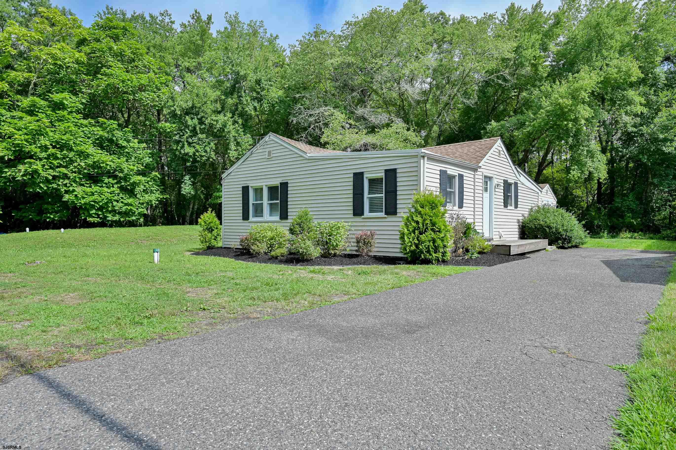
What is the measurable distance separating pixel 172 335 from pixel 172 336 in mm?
44

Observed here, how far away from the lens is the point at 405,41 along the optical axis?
23156mm

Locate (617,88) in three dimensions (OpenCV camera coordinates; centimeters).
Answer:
(1525, -742, 2055)

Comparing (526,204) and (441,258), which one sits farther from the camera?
(526,204)

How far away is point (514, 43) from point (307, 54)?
13020mm

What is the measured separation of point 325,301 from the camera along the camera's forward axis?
5555 mm

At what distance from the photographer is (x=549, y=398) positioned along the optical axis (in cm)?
250

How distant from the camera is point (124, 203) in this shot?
23141mm

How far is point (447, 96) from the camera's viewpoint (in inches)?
988

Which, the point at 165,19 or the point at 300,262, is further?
the point at 165,19

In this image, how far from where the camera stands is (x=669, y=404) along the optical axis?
2.30m

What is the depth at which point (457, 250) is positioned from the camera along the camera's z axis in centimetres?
1063

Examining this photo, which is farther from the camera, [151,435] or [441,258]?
[441,258]

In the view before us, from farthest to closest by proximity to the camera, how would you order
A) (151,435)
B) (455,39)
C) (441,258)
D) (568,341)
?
(455,39), (441,258), (568,341), (151,435)

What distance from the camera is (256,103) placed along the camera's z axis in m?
26.2

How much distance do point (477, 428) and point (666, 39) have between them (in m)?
27.2

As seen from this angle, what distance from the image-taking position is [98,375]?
290 cm

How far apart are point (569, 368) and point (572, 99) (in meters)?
20.1

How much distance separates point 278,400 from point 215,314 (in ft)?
8.57

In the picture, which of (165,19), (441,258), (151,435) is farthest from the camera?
(165,19)

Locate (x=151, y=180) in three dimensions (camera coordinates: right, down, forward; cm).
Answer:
(-1233, -294, 2486)

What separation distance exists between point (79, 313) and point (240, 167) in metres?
10.7

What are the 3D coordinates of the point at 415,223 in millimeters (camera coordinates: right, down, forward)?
(2005, -42, 9758)
